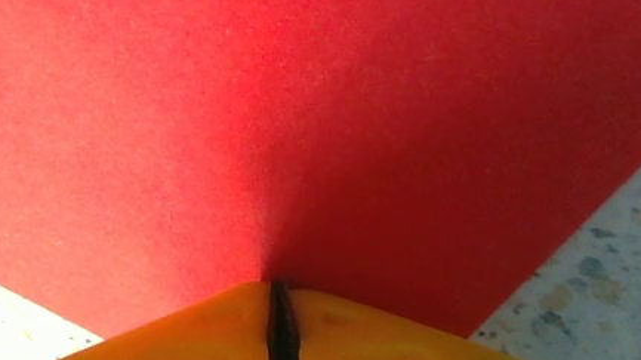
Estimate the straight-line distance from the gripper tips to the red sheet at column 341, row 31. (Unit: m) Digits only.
0.048

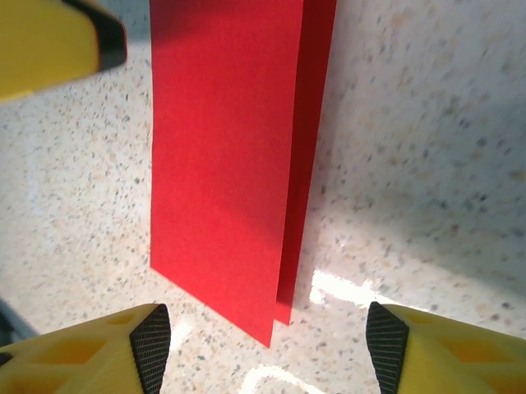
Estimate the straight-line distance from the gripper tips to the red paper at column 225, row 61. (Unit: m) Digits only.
0.108

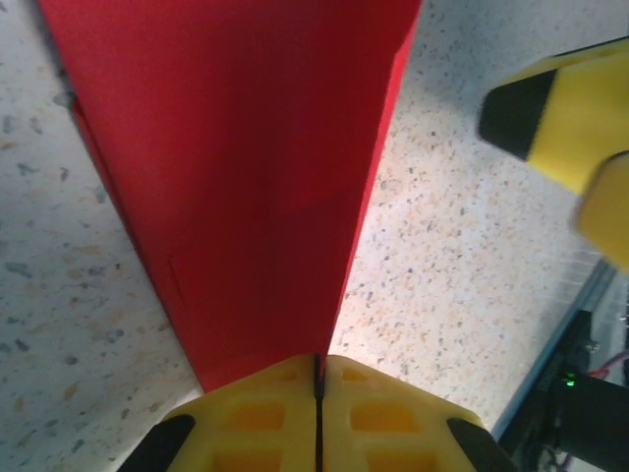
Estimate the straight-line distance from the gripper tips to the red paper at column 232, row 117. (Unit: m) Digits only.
0.065

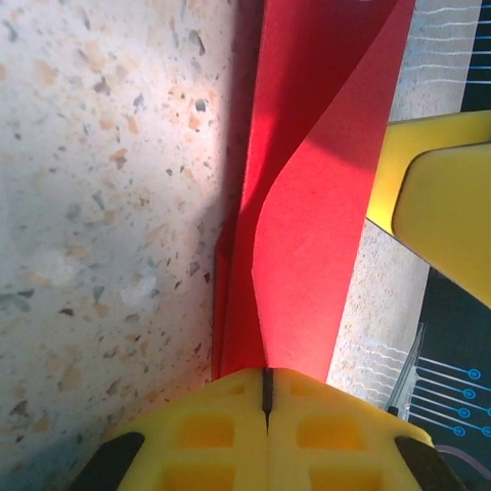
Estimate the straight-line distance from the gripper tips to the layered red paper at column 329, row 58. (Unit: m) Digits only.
0.080

